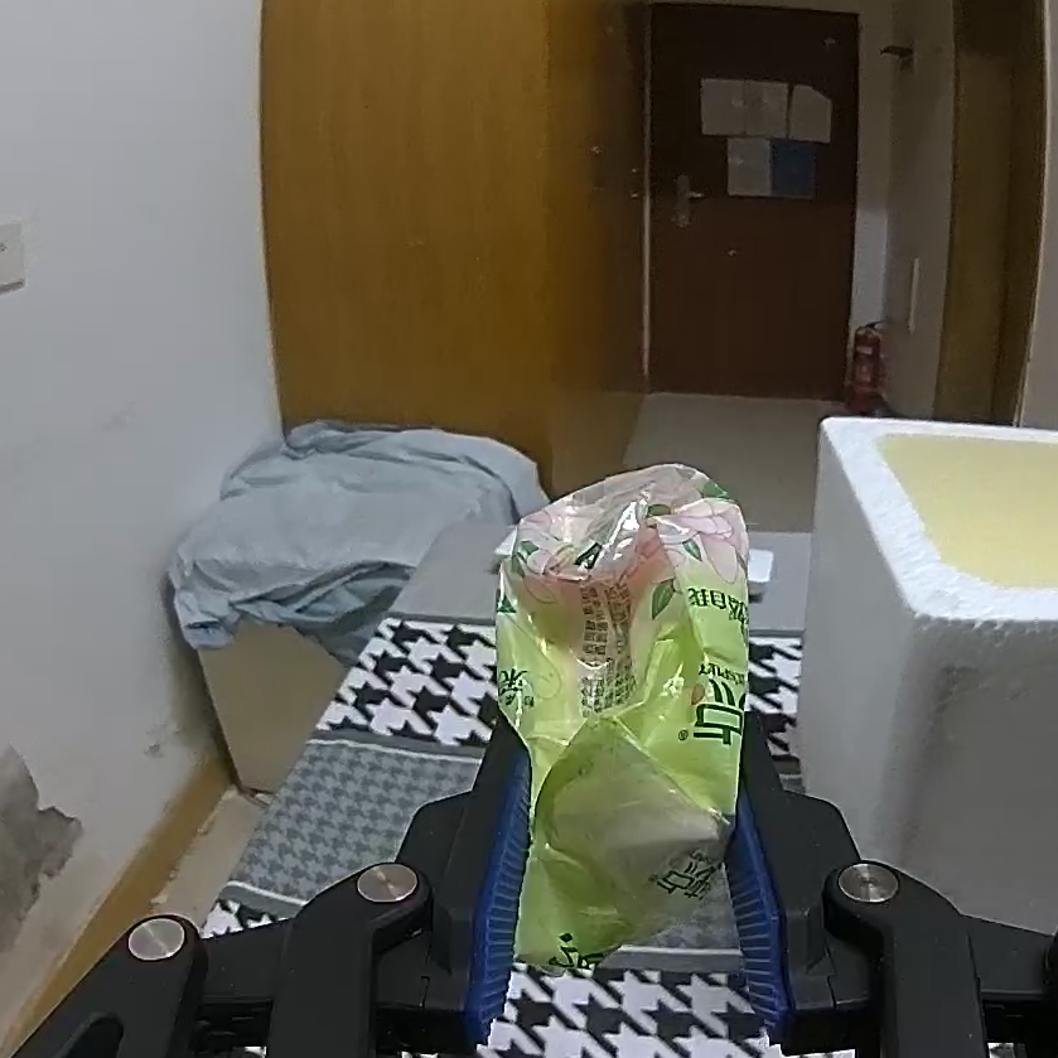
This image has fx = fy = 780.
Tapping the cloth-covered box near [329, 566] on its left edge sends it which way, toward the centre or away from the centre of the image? toward the centre
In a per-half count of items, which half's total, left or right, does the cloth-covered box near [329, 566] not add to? right
